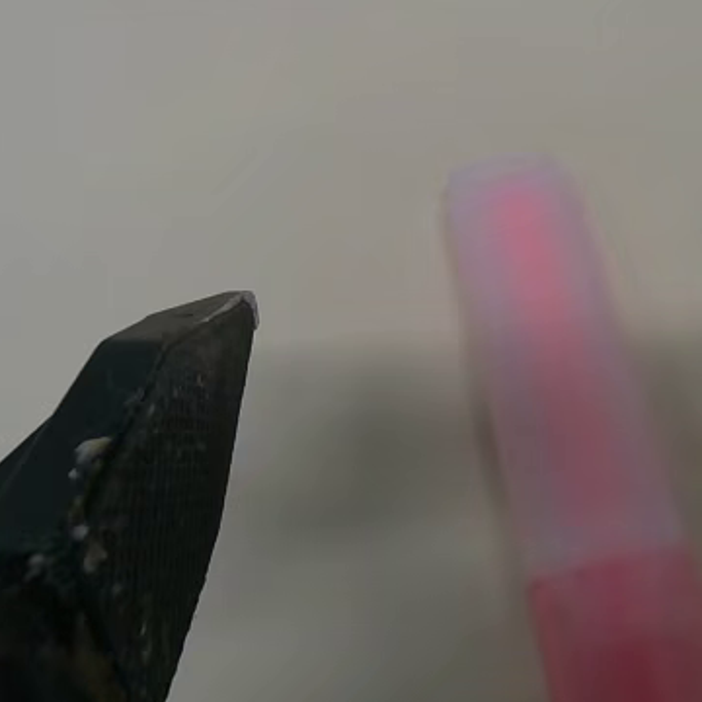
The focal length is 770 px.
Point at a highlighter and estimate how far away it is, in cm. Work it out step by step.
Location: (584, 556)
Opposite edges: (499, 466), (649, 431)
Size in pixels = √((649 - 499)² + (466 - 431)²) = 154 px
Physical size ≈ 2.6 cm
Depth = focal length · physical size / size in pixels = 770 · 2.6 / 154 = 13.0 cm
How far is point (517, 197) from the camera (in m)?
0.152
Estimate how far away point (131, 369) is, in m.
0.071
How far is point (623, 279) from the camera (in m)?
0.154
